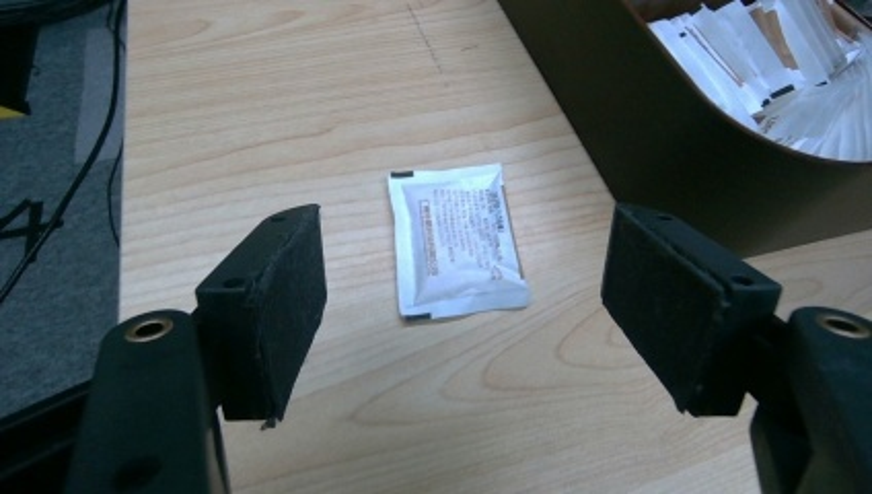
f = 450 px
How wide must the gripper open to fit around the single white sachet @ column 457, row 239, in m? 0.048m.
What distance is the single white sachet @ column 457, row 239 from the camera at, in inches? 7.1in.
